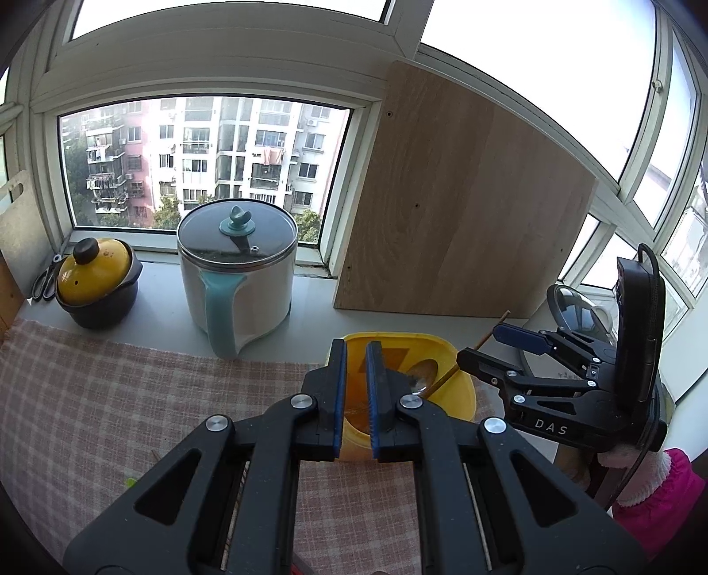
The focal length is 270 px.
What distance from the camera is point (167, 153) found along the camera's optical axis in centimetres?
36.9

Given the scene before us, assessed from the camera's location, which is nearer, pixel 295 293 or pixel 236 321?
pixel 236 321

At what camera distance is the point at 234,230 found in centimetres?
32.1

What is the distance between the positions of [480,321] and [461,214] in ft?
0.872

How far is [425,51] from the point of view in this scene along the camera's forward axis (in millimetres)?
317

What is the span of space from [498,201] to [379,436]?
1.511 feet

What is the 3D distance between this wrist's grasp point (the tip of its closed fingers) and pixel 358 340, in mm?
139

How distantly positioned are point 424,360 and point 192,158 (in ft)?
1.617

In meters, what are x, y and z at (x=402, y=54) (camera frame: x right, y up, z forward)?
(0.068, 0.323, 0.287)

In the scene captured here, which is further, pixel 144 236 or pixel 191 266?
pixel 144 236

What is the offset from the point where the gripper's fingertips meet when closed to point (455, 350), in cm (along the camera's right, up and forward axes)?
(10.8, -4.1, 14.4)

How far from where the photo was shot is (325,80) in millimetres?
297

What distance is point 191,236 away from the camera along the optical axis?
29.4 centimetres

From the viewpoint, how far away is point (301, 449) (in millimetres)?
65

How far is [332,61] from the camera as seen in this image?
0.279 meters

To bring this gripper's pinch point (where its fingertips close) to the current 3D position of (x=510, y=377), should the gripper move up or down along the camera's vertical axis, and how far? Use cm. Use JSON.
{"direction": "down", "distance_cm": 2.8}

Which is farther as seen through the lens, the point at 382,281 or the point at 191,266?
the point at 382,281

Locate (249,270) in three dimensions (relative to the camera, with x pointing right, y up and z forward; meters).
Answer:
(-0.118, 0.010, 0.288)

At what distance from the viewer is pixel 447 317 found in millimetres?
540

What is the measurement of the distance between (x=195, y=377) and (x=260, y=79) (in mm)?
416

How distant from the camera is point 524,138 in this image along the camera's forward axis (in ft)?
1.167

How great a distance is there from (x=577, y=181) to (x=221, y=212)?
0.686 meters

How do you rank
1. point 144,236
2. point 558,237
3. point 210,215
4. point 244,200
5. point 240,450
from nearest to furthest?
point 240,450 < point 210,215 < point 244,200 < point 144,236 < point 558,237

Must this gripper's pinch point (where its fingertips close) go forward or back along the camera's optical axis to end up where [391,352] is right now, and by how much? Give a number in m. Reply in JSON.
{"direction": "forward", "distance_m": 0.163}

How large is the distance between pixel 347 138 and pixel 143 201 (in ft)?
1.387

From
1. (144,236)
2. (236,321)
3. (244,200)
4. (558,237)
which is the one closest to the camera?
(236,321)

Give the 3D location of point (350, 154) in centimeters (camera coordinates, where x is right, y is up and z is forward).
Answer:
(-0.8, 20.2, 40.6)
